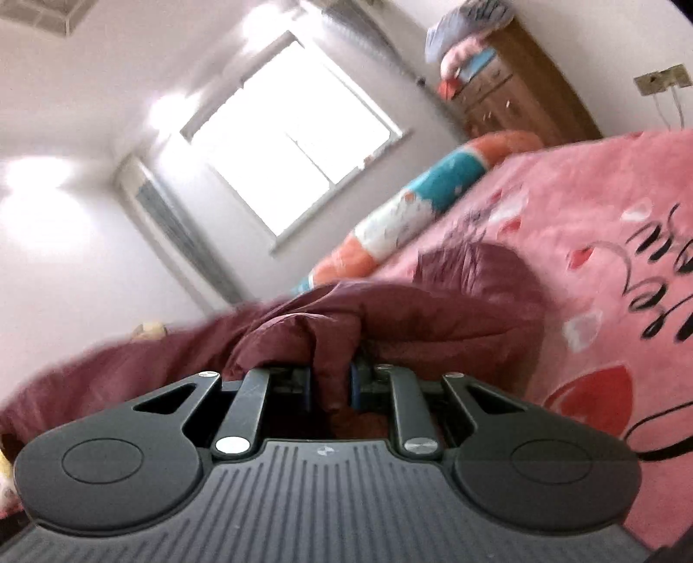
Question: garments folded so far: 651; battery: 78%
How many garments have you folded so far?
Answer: I have folded 651 garments so far.

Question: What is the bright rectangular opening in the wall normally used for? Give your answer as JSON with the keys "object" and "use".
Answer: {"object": "window", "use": "letting daylight and fresh air into the room"}

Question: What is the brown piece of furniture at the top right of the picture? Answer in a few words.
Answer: A wooden cabinet with drawers

Question: Which one is more in the foreground, the surface at (257, 154) or the wooden cabinet seen at (519, 95)?
Answer: the wooden cabinet seen at (519, 95)

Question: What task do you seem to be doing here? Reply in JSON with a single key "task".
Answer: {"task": "handling a dark red piece of fabric or clothing on a bed, perhaps to fold or tidy it"}

